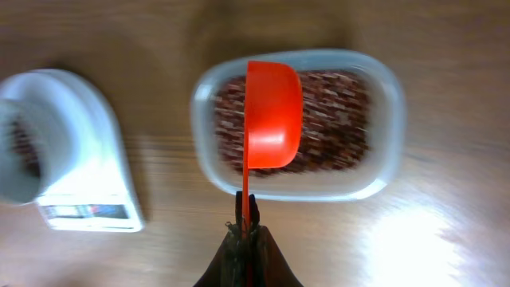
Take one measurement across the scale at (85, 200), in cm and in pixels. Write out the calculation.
True size: about 22.2 cm
Opposite edges: (44, 69), (99, 230)
Size in the image = sqrt((99 - 44)^2 + (230 - 69)^2) = 170 px
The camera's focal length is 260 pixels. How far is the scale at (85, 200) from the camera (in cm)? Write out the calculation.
Distance = focal length * true size / size in the image = 260 * 22.2 / 170 = 34.0 cm
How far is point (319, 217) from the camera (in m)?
0.301
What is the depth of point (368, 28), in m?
0.237
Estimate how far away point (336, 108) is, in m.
0.224
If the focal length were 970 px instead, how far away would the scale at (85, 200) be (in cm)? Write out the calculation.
Distance = focal length * true size / size in the image = 970 * 22.2 / 170 = 126.7 cm
